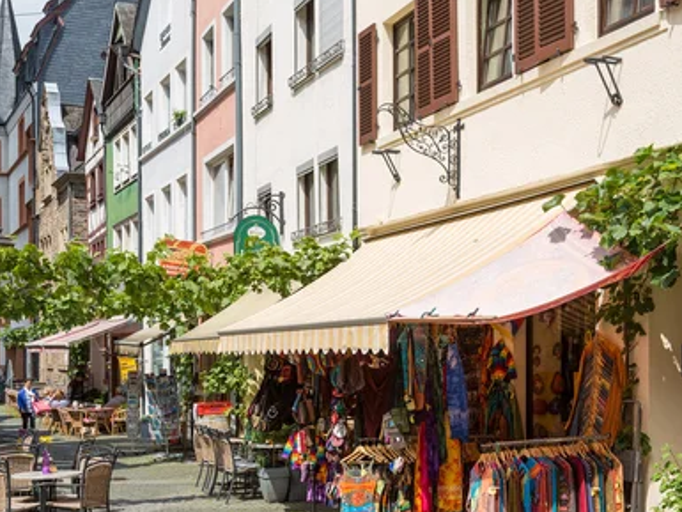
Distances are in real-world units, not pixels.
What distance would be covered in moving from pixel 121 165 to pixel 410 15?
2157 cm

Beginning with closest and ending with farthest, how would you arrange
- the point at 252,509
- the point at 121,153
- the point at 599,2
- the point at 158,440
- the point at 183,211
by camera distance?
the point at 599,2, the point at 252,509, the point at 158,440, the point at 183,211, the point at 121,153

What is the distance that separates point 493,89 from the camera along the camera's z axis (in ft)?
40.6

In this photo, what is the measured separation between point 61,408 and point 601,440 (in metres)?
22.2

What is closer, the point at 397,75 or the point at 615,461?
the point at 615,461

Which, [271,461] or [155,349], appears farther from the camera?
[155,349]

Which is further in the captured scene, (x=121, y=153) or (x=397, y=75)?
(x=121, y=153)

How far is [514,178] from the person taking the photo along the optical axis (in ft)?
39.1

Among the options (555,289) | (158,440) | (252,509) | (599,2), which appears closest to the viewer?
(555,289)

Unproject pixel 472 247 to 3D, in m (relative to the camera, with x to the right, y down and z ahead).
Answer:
(1.21, -0.08, 11.25)

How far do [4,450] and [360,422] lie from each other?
5.32m

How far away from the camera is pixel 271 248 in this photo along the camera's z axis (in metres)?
17.2

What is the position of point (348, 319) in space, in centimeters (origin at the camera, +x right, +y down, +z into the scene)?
(6, 54, 1036)

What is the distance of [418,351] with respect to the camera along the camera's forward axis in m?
10.9

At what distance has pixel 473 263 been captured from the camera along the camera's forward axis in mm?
10469

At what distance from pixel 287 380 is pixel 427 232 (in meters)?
3.18

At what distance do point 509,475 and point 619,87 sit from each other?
11.1 ft

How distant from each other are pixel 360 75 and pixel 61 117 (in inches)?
1341

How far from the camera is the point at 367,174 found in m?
15.9

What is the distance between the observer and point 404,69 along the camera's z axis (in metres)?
15.1

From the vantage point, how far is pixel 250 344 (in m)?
12.4

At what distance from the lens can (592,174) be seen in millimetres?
10402

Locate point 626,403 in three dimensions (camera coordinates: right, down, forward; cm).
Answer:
(232, 119, 993)
